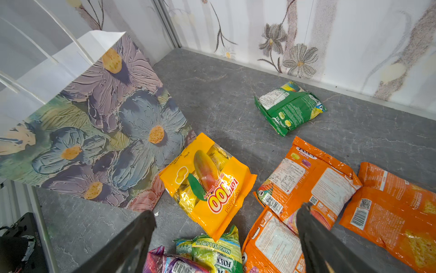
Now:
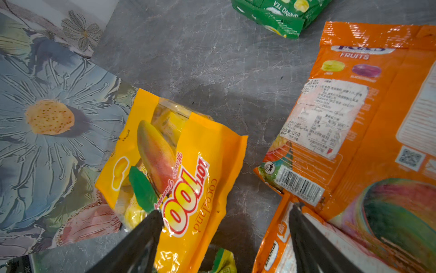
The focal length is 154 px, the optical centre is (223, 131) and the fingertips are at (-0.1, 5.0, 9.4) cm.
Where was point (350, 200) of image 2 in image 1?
[291, 213]
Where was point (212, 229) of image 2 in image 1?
[232, 214]
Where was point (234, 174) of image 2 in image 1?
[247, 190]
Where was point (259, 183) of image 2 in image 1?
[253, 201]
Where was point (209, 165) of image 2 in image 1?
[238, 183]
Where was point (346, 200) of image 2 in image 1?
[290, 213]
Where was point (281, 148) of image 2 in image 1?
[268, 185]
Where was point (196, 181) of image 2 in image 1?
[228, 189]
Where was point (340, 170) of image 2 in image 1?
[290, 200]
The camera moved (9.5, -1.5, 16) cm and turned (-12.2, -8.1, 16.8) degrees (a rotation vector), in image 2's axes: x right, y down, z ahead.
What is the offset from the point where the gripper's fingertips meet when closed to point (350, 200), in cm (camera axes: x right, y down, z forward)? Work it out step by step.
In image 1: (291, 213)
Lens distortion: small, but non-square pixels can throw off triangulation
Depth by eye ≈ 11.0 cm
Right of the camera ≈ 9.0 cm
Down from the camera ≈ 4.6 cm
From the fingertips = (right, down, depth) − fingertips = (9.0, 4.6, 11.0) − (-0.1, 5.0, 9.4) = (9.1, -0.4, 1.6) cm
Would the fingertips close on that exact spot? no
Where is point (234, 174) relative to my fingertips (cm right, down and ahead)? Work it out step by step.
In image 1: (247, 190)
Lens distortion: small
With the camera's turn undone = (247, 190) rotated by (12.2, 8.1, -16.8) degrees = (279, 144)
Shift in x = 279 − 234 = 45 px
Pixels from centre = 279 − 223 = 56 px
Depth = (focal length × move right − pixels from centre × move ahead) / shift = (154 × 9.5 − 56 × 16) / 45 = (1463 − 896) / 45 = 567 / 45 = 12.6 cm
Right of the camera ≈ 0.9 cm
Down from the camera ≈ 3.3 cm
From the fingertips = (right, down, depth) − fingertips = (0.9, 3.3, 12.6) − (-0.1, 5.0, 9.4) = (1.0, -1.7, 3.2) cm
Would the fingertips close on that exact spot? no
